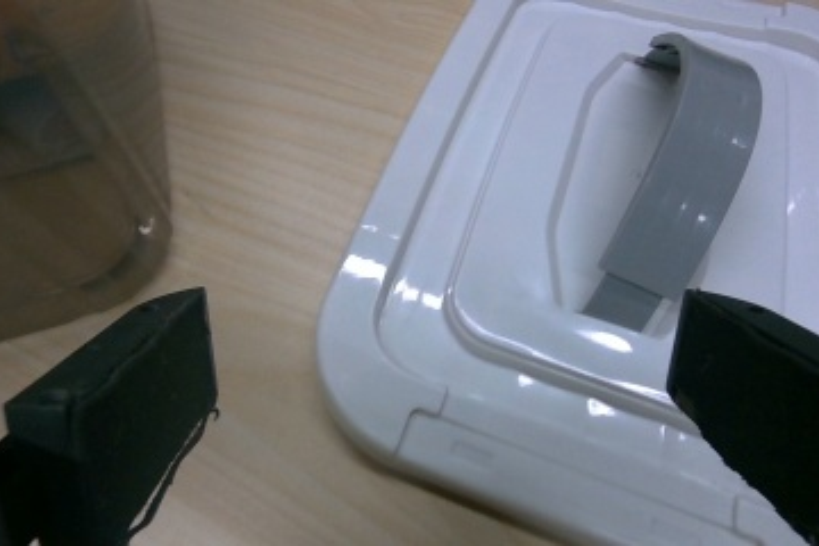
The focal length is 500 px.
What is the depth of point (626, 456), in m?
0.138
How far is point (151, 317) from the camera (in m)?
0.074
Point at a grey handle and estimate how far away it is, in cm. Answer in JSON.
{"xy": [681, 178], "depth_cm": 13.7}
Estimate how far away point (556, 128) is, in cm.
20.1
